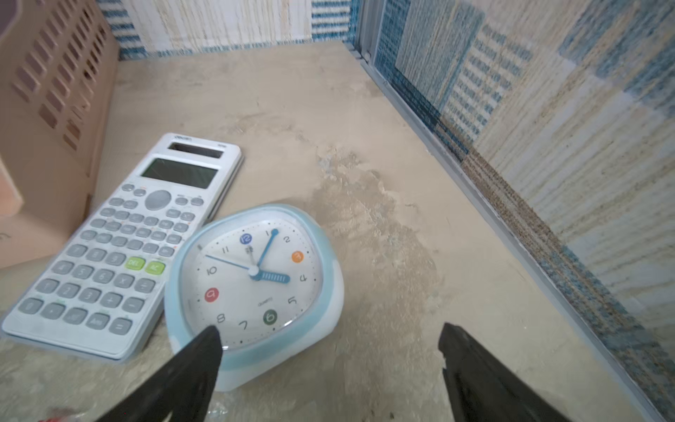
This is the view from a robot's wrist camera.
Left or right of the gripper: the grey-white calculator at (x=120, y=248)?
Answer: Left.
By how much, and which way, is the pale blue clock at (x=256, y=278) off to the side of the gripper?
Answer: Left by 4.8 cm.
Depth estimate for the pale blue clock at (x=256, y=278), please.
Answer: 14.5 cm.
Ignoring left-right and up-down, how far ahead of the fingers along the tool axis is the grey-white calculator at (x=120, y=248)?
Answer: 7.3 cm.
